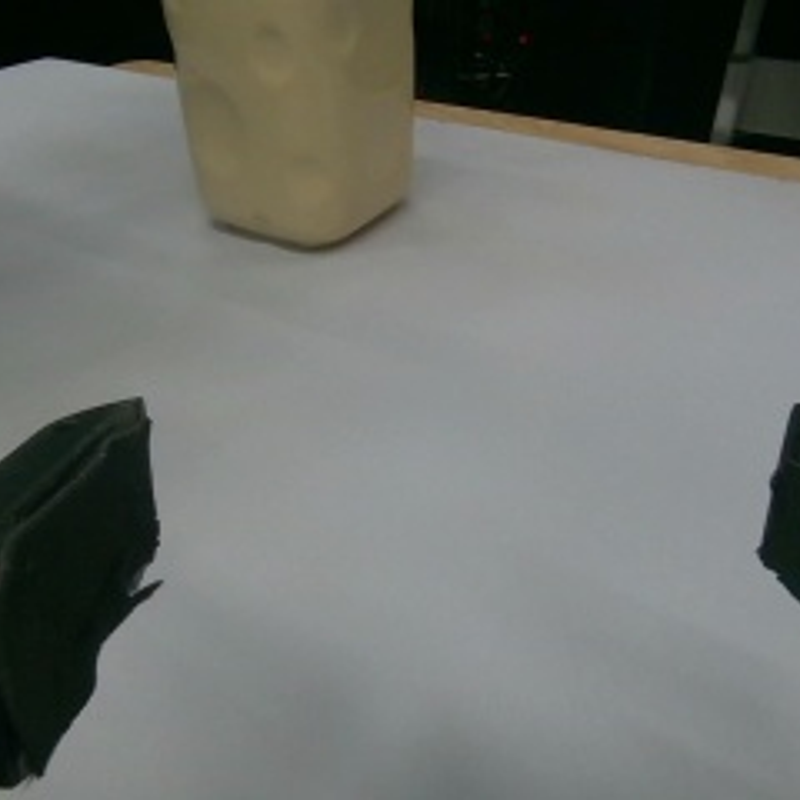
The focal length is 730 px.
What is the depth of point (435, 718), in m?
0.151
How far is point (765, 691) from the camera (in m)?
0.153
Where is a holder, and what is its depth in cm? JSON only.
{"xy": [295, 111], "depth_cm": 27.8}
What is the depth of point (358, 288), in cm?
29.5
